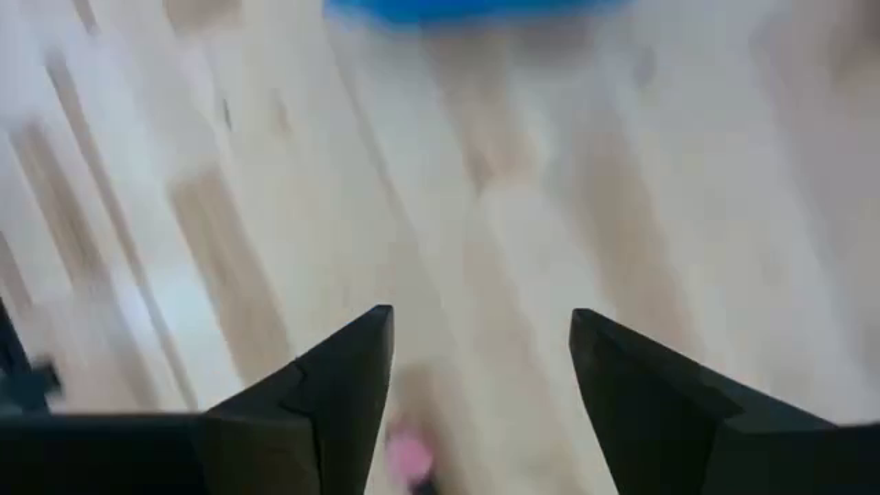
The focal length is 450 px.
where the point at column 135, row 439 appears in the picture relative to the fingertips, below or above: Below
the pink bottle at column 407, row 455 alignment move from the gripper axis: Left by 1.2 inches; down by 5.9 inches
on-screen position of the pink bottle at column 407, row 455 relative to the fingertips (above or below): Below
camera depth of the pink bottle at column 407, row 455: 10.3 inches
